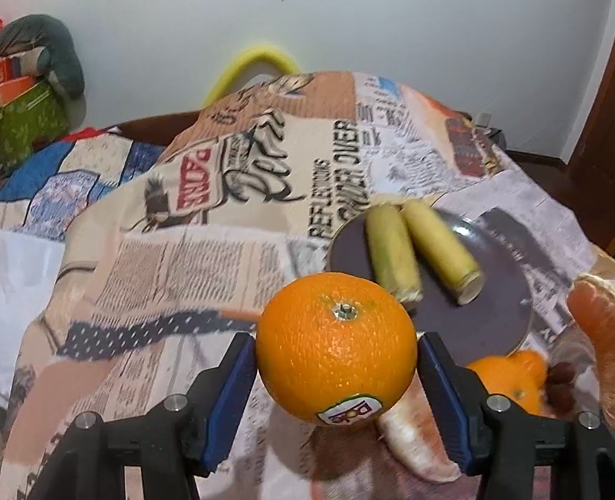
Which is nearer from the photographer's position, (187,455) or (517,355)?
(187,455)

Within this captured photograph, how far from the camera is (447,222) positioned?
1.065 ft

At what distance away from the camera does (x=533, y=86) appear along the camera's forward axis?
145.4cm

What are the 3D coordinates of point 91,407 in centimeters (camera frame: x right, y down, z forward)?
(-16.3, 11.3, 18.3)

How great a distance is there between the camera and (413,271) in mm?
250

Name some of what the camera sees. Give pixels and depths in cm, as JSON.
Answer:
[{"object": "dark round plate", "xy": [487, 296], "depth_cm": 26.9}, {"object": "whole orange", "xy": [336, 346], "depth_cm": 10.0}, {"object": "cloth", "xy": [210, 258], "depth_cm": 27.7}]

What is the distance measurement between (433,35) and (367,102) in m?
1.111

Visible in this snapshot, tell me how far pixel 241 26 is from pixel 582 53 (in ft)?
6.775

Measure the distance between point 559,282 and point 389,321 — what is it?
12.08 inches

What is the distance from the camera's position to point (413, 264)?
0.256m

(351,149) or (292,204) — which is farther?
(351,149)

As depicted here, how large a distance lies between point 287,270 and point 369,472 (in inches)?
6.90

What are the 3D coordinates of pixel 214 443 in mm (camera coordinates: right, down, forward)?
(-24, 47, 69)

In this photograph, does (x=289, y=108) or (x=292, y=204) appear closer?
(x=292, y=204)

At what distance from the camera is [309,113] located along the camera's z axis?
1.842ft

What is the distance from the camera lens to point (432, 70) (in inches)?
55.20

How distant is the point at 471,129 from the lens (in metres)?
0.616

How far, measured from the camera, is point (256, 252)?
28.8cm
